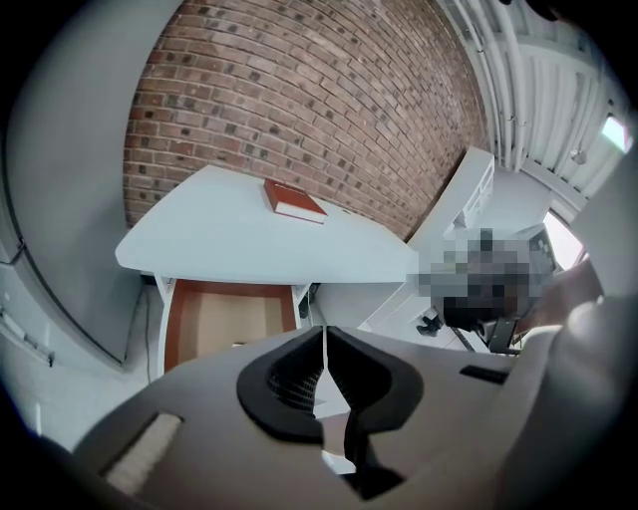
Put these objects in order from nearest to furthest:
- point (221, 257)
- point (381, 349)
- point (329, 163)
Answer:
1. point (381, 349)
2. point (221, 257)
3. point (329, 163)

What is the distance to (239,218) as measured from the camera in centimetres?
29.7

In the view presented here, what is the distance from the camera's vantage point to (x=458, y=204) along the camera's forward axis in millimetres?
1089

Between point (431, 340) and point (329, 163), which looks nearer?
point (329, 163)

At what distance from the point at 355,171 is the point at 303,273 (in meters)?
0.796

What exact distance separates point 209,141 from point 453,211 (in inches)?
71.77

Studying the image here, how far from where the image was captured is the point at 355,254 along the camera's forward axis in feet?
1.401

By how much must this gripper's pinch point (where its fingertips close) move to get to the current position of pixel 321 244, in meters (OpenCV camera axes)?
(-0.008, -0.078, 0.268)

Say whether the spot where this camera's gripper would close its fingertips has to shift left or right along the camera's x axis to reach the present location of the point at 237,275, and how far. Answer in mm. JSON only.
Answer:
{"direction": "left", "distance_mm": 122}

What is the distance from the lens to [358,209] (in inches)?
39.82

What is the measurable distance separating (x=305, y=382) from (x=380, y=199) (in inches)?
45.67

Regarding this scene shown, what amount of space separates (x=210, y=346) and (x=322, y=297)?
36.77 inches

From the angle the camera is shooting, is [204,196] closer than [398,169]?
Yes

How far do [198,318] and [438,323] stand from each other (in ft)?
6.842

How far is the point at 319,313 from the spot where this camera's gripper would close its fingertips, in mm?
1100

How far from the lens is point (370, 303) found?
80.4cm

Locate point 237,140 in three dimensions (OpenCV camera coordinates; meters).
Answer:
(-0.350, -0.476, 0.497)

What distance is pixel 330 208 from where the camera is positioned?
0.755m

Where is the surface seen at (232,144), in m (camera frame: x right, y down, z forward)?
(-0.372, -0.460, 0.498)

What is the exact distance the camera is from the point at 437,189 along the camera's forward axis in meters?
1.242

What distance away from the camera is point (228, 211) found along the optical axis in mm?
298

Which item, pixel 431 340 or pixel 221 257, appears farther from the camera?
pixel 431 340

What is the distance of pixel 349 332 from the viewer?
0.319 ft

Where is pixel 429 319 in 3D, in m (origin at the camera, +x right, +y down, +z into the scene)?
(1.438, 0.872, 1.680)

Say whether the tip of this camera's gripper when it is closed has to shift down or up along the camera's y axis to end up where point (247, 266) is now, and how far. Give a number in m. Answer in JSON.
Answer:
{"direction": "up", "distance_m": 0.035}

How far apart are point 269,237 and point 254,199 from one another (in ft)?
0.657

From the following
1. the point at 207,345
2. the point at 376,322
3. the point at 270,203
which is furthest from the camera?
the point at 376,322
